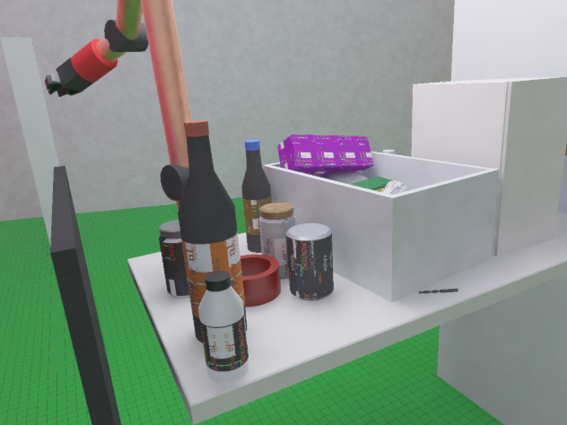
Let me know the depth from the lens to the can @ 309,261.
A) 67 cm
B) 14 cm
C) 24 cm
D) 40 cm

A) 67 cm

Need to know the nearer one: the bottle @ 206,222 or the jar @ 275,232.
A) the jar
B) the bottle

B) the bottle

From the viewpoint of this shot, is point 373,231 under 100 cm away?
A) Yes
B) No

A) Yes

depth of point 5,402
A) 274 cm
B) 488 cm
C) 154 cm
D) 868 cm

C) 154 cm

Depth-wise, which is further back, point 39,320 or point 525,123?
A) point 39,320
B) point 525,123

A) point 39,320

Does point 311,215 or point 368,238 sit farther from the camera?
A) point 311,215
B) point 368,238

A) point 311,215

